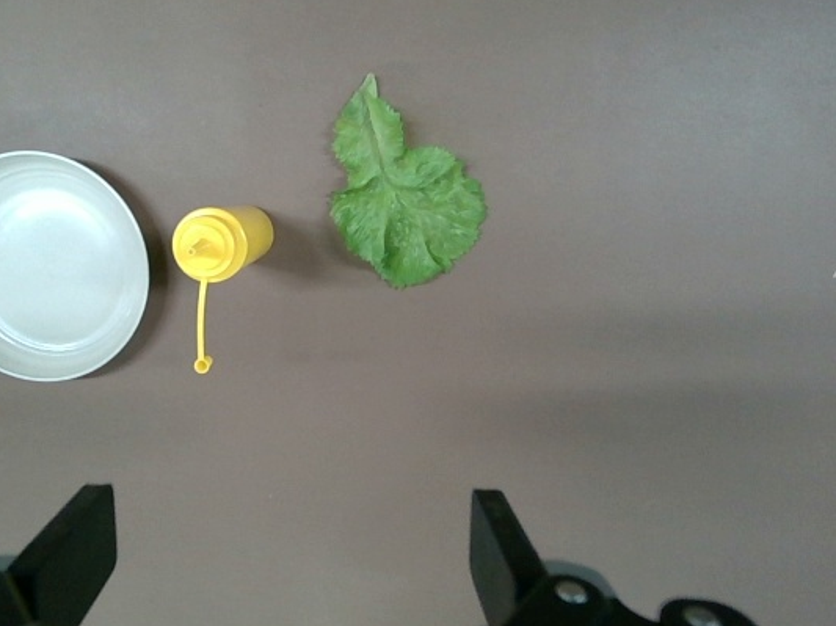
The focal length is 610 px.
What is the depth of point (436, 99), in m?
0.493
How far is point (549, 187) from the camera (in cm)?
49.7
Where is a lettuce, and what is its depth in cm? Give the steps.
Pixel: (407, 201)
Edges: (334, 136), (459, 258)
Size in the image = sqrt((459 - 334)^2 + (258 - 136)^2) = 175 px
Physical size ≈ 14.4 cm
Distance from the camera = focal length * physical size / size in the image = 610 * 14.4 / 175 = 50.2 cm
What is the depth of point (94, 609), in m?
0.589
